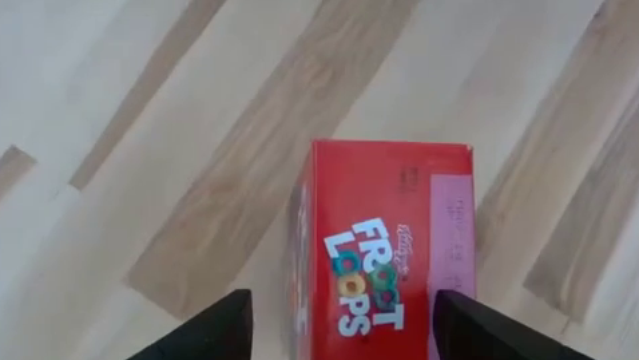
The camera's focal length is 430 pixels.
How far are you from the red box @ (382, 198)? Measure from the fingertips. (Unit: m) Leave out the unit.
0.030

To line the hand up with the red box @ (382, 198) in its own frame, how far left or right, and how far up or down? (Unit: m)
right by 0.010 and up by 0.026

